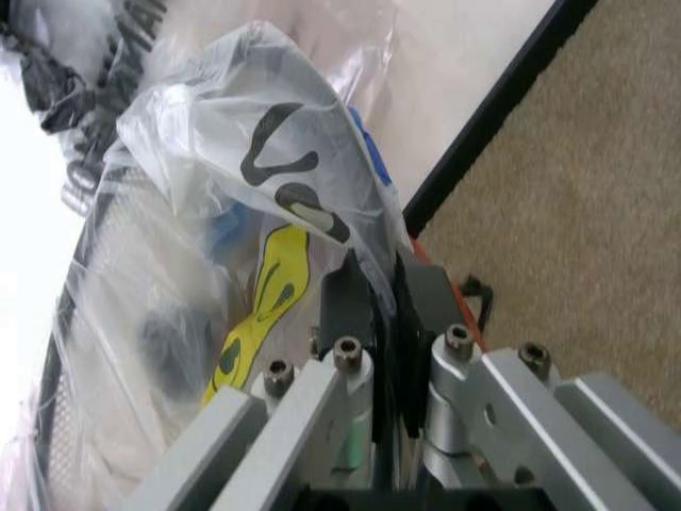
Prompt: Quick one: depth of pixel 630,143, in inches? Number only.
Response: 14.7

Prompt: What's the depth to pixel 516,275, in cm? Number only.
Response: 43.9

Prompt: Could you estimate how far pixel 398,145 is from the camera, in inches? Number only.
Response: 18.2

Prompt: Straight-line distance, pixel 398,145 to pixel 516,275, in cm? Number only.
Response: 19.8

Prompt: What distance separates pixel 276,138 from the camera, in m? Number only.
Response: 0.118

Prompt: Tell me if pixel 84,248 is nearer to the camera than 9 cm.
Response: no

